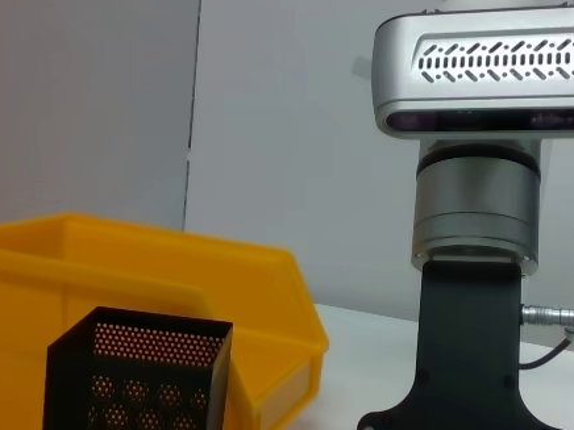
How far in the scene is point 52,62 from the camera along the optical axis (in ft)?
2.245

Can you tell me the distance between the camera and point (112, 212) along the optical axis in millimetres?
807

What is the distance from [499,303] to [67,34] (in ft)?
1.664

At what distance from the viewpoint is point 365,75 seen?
88.7 centimetres

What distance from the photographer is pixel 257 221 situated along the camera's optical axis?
94.2 centimetres

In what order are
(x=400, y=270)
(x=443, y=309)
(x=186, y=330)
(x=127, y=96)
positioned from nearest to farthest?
(x=443, y=309), (x=186, y=330), (x=127, y=96), (x=400, y=270)

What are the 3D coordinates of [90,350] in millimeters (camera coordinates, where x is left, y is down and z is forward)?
(99, 69, 406)

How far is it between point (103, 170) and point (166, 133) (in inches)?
5.14

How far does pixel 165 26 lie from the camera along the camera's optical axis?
0.863 m

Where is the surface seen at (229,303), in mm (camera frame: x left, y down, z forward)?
(40, 62, 560)

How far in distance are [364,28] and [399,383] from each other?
408mm

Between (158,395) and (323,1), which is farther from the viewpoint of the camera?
(323,1)

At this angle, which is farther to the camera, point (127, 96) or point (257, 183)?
point (257, 183)

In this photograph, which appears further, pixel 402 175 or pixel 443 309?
pixel 402 175

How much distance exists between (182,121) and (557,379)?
1.617 feet

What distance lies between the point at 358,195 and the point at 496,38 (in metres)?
0.624

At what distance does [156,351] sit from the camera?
411 millimetres

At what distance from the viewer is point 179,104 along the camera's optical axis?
0.917m

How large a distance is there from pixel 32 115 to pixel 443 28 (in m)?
0.464

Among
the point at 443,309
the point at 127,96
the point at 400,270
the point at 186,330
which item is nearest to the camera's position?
the point at 443,309

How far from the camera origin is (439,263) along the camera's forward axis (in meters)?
0.324

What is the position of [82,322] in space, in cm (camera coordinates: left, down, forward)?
(9.8, 5.2, 38.5)

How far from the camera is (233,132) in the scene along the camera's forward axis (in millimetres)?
938
